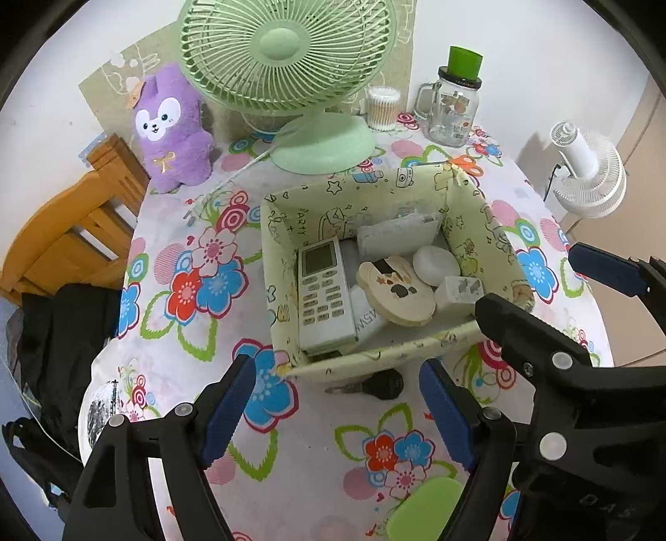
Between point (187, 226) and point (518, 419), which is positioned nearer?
point (518, 419)

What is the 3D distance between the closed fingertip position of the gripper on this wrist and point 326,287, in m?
0.093

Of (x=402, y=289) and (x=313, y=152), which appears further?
(x=313, y=152)

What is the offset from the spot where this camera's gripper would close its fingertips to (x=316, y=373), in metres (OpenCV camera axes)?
(-0.011, 0.015, 0.018)

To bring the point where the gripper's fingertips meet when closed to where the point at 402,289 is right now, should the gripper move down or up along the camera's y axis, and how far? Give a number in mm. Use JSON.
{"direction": "up", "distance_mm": 35}

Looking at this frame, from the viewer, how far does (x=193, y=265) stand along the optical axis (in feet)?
0.976

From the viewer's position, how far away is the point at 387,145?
1.212 ft

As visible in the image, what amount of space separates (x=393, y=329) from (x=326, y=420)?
11.0 cm

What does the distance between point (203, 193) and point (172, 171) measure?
0.070m

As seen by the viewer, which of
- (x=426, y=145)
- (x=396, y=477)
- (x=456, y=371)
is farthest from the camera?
(x=426, y=145)

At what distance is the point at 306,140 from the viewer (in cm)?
34.6

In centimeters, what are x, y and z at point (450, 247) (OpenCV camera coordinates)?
(12.9, -4.8, 26.4)

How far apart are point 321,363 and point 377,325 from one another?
84mm

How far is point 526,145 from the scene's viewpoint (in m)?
0.526

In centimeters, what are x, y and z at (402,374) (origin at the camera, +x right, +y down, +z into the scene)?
(6.5, 8.2, 23.3)

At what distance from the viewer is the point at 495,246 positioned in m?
0.187

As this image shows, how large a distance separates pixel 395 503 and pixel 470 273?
0.244m

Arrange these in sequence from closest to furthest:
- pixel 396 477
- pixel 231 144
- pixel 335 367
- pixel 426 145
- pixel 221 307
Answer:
1. pixel 335 367
2. pixel 396 477
3. pixel 221 307
4. pixel 426 145
5. pixel 231 144

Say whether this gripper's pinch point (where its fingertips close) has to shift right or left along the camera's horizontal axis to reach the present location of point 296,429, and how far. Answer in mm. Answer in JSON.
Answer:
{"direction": "left", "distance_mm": 37}

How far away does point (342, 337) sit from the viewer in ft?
0.602

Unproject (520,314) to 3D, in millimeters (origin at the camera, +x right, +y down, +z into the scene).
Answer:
(65, 8, 72)

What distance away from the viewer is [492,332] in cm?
8.7

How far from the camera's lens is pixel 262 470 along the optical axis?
200mm

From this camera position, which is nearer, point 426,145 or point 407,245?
point 407,245

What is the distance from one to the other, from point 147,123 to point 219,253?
0.257m

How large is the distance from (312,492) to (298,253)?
0.248m

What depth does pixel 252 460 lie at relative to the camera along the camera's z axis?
0.671 feet
